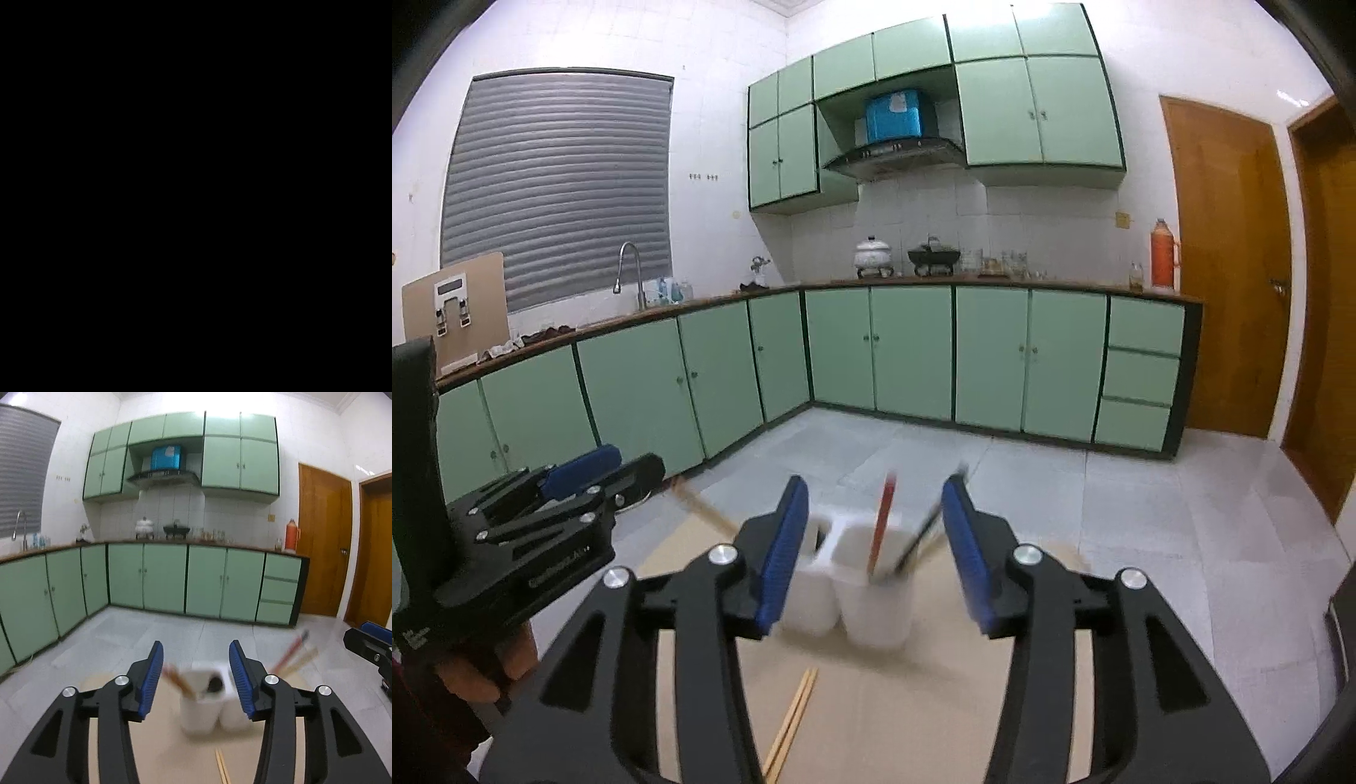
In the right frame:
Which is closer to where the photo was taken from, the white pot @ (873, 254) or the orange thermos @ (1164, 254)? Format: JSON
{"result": "orange thermos"}
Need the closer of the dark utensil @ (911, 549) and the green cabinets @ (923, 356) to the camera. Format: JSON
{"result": "dark utensil"}
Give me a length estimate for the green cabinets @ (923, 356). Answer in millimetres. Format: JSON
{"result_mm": 691}
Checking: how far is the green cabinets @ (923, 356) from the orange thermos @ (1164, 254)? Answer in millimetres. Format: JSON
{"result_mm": 1330}
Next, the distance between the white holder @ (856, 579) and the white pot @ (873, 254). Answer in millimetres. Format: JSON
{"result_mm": 2028}
